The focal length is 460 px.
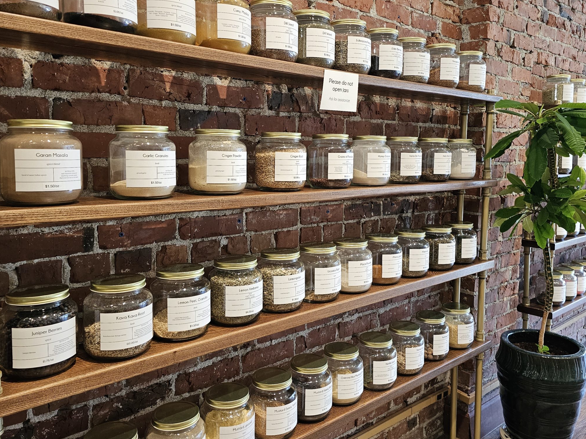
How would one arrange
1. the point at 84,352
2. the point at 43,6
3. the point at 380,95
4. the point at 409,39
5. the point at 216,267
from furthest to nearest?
the point at 380,95 → the point at 409,39 → the point at 216,267 → the point at 84,352 → the point at 43,6

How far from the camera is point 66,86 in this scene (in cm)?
113

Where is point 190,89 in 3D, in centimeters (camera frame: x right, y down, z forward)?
(-30, -38, 133)

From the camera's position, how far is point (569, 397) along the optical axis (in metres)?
1.86

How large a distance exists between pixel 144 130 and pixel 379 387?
1.18 m

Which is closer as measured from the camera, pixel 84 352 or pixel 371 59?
pixel 84 352

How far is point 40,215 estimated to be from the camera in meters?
0.86

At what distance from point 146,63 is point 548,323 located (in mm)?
2653

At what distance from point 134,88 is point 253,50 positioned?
33 centimetres

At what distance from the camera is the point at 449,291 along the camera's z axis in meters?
2.24

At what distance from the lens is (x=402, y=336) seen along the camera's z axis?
1.74 meters

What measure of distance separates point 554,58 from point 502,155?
901mm

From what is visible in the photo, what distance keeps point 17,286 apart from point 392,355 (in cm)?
117

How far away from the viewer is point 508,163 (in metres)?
2.19

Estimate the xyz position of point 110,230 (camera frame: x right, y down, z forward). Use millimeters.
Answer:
(-482, 29, 1231)

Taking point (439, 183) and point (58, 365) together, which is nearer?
point (58, 365)

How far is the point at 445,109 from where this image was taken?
2.11 meters

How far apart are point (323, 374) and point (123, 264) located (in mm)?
692

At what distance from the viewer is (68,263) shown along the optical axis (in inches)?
46.2

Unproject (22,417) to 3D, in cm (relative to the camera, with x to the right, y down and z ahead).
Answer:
(-64, 47, 113)

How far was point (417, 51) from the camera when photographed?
152cm

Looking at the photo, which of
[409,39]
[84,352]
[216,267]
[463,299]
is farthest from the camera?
[463,299]
